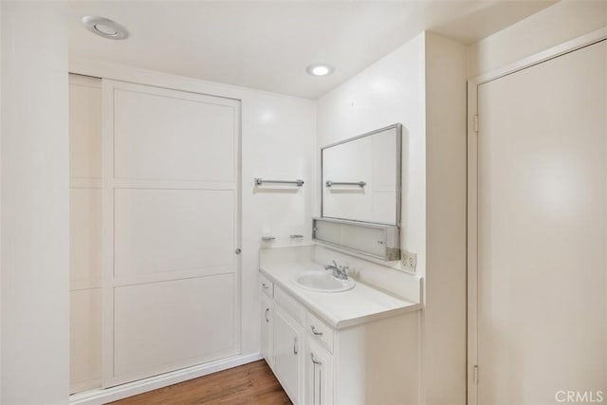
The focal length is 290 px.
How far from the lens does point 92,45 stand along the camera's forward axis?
172 cm

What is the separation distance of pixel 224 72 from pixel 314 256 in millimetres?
1708

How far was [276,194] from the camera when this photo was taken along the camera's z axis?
2535mm

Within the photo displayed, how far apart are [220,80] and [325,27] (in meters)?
1.04

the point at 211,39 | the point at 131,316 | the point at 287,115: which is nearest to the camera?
the point at 211,39

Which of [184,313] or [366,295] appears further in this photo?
[184,313]

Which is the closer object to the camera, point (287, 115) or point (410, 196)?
point (410, 196)

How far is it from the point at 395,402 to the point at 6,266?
6.01ft

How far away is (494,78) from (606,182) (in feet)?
2.43

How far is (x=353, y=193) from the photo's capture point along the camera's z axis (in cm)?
218

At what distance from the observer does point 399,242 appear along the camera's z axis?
1.74 meters

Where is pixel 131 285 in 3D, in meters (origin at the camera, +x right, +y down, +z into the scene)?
(-1.25, 0.60, 2.07)

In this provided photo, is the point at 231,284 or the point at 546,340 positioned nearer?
the point at 546,340

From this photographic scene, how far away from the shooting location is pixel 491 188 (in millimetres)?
1600

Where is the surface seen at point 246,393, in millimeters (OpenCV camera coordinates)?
(-410, 1361, 2041)

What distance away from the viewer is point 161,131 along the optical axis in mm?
2146

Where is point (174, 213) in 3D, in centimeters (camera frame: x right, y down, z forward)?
(-99, 9, 219)

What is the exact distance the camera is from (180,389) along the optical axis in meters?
2.09

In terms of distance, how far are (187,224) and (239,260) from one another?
0.52 meters

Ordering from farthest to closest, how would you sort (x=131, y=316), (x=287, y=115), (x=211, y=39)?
1. (x=287, y=115)
2. (x=131, y=316)
3. (x=211, y=39)

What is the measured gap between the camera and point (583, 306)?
4.19 feet

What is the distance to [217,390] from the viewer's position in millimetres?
2074

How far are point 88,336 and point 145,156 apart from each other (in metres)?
1.30
